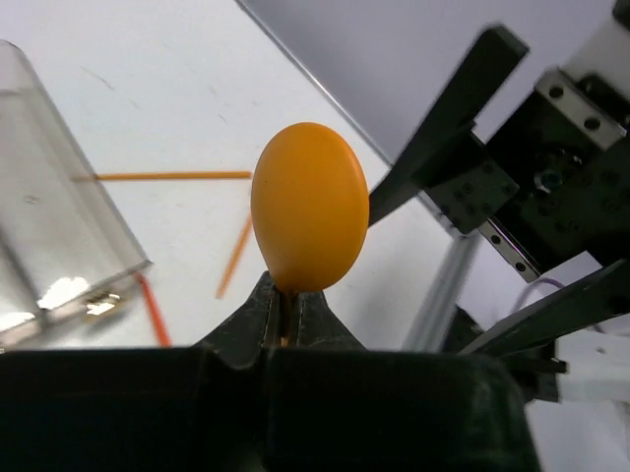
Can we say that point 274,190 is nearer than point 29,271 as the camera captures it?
Yes

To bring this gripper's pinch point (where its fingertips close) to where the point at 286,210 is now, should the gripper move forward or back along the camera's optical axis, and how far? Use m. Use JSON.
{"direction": "back", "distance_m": 0.046}

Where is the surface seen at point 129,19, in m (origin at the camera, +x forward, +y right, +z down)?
(0.468, -0.218, -0.270)

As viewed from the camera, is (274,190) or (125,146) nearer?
(274,190)

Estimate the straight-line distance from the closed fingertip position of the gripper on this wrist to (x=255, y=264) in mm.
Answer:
286

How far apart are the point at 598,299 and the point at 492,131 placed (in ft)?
1.649

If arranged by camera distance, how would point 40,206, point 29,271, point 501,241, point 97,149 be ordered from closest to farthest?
point 501,241, point 29,271, point 40,206, point 97,149

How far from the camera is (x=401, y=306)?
52.1 cm

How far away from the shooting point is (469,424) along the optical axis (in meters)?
0.030

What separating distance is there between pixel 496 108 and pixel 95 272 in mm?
570

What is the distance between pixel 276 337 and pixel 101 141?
37.8 cm

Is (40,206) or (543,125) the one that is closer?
(543,125)

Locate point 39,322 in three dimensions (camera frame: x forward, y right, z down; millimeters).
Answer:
(305, -214, 66)

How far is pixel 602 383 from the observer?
367 mm

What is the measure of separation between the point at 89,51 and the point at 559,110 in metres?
0.459

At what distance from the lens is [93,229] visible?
0.355m

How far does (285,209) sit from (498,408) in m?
0.079

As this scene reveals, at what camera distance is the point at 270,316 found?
10.0cm

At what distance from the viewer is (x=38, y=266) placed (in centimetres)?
32.1

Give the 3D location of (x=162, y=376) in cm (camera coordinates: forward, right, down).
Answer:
(3.5, -1.3, 1.2)

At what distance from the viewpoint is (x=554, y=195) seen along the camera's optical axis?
0.605 feet

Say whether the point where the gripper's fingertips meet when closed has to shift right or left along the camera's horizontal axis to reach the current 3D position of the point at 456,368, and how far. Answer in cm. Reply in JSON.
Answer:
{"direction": "right", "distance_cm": 1.8}

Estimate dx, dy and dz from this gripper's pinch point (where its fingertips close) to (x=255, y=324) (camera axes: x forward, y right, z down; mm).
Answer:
(-57, -7, 4)

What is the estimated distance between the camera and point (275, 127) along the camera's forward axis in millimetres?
527

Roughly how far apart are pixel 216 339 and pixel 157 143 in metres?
0.392

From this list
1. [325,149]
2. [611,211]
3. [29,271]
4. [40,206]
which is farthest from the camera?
[40,206]

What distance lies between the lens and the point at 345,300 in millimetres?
476
